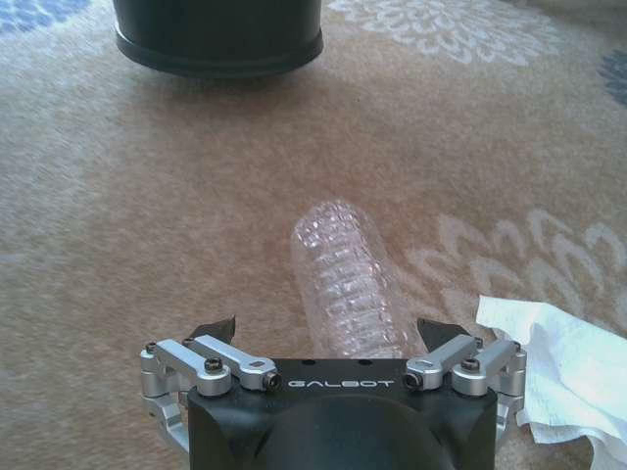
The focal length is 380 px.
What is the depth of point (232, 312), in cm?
25.2
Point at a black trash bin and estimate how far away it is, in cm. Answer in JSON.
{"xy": [217, 40], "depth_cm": 35.1}
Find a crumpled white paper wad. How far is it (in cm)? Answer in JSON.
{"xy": [561, 369], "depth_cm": 23.8}
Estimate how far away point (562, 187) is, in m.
0.388
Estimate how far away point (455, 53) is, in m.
0.570
